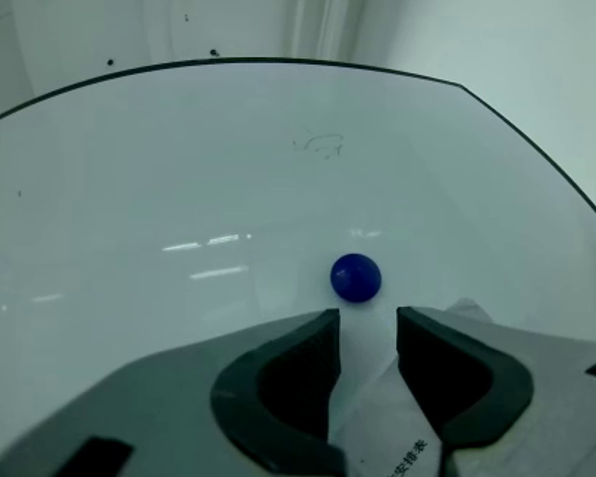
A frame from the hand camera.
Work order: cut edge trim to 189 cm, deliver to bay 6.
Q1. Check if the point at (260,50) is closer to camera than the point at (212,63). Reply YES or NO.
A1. NO

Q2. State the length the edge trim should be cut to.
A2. 189 cm

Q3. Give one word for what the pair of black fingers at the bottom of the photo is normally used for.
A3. Gripping

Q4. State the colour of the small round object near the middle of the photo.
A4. Dark blue

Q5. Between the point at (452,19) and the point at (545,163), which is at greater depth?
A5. The point at (452,19)

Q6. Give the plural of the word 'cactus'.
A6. Cacti or cactuses

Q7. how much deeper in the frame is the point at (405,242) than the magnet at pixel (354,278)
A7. 22 millimetres

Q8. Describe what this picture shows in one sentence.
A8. Two black robot fingers reach toward a small round blue object on a glossy white board, with a piece of printed paper below it.

